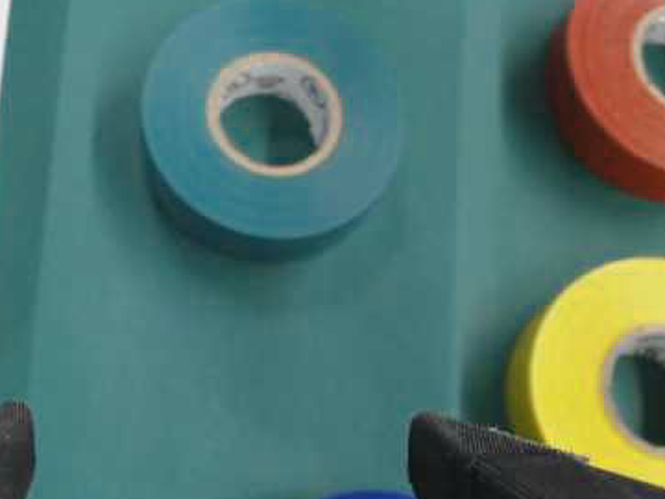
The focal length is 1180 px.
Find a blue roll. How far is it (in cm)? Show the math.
Location: (276, 47)
Edge pixels: (143, 127), (399, 127)
Size in pixels = 399 - 143 = 256 px
Physical size ≈ 7.0 cm
Depth = focal length × physical size / size in pixels = 1180 × 7.0 / 256 = 32.3 cm
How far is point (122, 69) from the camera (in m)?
0.336
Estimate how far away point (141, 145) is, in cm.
33.0
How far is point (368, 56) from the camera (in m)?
0.327
